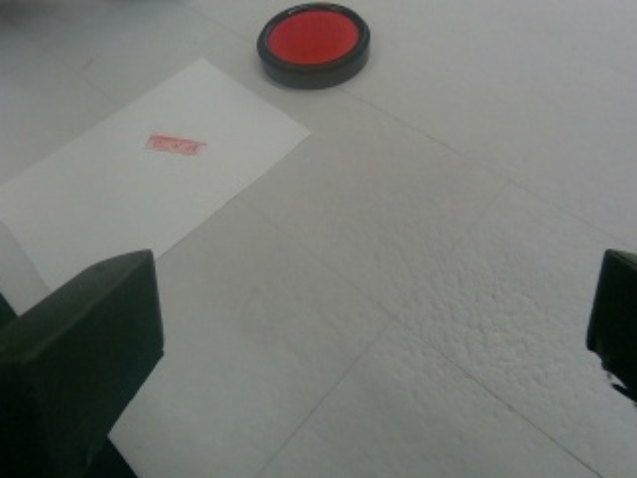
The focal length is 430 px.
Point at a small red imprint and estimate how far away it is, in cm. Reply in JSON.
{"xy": [172, 144], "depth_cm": 24.1}
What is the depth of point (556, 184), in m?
0.208
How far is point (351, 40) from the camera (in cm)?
25.8
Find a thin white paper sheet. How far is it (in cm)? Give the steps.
Position in the image: (116, 196)
Edge pixels: (27, 254), (266, 102)
Size in pixels = √((266 - 27)² + (254 - 102)²) = 283 px
True size ≈ 14.7 cm
Distance from the camera = focal length × true size / size in pixels = 430 × 14.7 / 283 = 22.3 cm
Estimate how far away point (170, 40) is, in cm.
29.2
